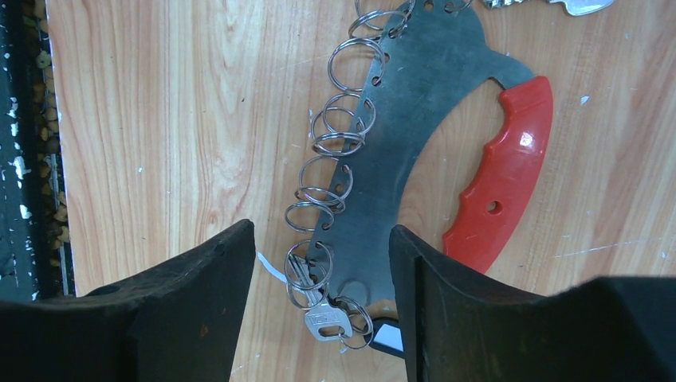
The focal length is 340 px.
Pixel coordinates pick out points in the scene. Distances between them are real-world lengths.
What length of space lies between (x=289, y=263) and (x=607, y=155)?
15.7cm

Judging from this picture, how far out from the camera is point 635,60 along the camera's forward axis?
0.144m

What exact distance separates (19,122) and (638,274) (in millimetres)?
316

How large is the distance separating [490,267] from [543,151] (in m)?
0.061

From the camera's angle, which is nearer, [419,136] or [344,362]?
[419,136]

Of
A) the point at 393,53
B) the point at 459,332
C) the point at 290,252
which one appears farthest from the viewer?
the point at 290,252

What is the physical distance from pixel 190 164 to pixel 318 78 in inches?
2.85

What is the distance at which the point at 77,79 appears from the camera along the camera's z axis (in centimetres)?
15.4

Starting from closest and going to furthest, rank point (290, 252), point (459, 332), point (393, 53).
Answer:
point (459, 332) → point (393, 53) → point (290, 252)

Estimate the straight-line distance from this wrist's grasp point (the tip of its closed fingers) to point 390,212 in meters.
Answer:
0.036

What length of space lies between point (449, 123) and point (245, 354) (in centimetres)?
16.2

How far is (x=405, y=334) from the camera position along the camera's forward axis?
4.50 inches

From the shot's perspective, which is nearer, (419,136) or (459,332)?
(459,332)

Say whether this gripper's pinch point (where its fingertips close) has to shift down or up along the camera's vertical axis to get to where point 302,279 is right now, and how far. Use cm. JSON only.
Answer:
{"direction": "down", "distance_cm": 2.8}

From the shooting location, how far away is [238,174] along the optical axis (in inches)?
6.39

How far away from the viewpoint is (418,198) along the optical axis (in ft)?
0.533

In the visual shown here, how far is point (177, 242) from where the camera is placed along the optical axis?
0.566 feet

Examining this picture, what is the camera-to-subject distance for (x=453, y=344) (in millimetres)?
66

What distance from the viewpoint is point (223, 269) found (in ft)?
0.350

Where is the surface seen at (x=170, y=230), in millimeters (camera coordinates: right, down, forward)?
(-83, 21, 171)

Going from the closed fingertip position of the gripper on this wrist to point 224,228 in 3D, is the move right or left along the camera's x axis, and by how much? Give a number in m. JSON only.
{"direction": "left", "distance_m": 0.049}

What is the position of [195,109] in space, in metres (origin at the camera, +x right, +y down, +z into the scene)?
(-0.063, -0.036, 0.155)

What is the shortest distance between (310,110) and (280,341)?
0.124m

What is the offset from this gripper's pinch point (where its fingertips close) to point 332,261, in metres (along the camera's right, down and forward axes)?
(0.005, 0.018, 0.021)

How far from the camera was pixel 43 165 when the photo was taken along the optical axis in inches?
6.87

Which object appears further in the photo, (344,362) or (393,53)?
(344,362)

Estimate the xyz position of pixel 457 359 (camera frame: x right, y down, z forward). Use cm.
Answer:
(2.4, 3.3, 6.5)
